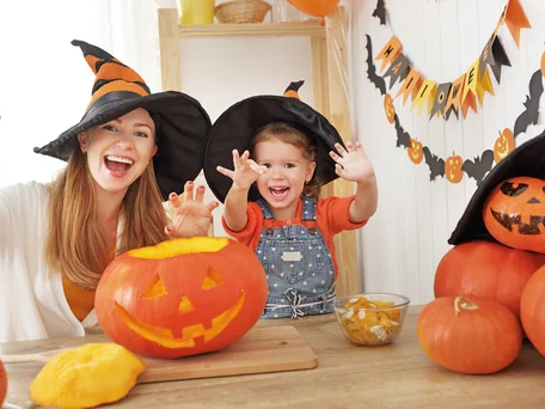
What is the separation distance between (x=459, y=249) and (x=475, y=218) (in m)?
0.07

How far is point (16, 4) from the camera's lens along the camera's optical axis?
7.52 feet

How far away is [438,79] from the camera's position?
5.16 feet

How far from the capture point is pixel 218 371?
0.89 metres

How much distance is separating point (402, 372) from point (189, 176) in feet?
2.99

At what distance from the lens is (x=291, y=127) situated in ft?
5.10

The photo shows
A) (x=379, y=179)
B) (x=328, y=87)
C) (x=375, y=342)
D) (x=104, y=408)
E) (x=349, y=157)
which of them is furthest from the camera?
(x=328, y=87)

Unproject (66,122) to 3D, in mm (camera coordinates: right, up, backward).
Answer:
(-830, 330, -2351)

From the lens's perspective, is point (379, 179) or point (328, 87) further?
point (328, 87)

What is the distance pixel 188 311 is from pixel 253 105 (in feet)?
2.35

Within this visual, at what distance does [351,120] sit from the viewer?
7.73ft

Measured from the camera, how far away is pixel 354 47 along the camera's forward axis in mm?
2281

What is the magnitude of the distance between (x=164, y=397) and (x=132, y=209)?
2.39ft

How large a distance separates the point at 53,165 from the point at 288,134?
4.03ft

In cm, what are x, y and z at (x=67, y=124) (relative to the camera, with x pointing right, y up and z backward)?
(-83, 32, -235)

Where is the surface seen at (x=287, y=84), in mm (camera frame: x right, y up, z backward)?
(66, 529, -2566)

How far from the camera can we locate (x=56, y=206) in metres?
1.42

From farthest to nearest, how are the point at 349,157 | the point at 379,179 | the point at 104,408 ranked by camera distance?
the point at 379,179, the point at 349,157, the point at 104,408

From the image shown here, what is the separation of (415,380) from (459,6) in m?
1.02

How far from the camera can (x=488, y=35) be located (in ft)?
4.31

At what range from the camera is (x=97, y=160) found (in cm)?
134

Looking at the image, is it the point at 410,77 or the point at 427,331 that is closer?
the point at 427,331

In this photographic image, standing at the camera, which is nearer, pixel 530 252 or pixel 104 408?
pixel 104 408
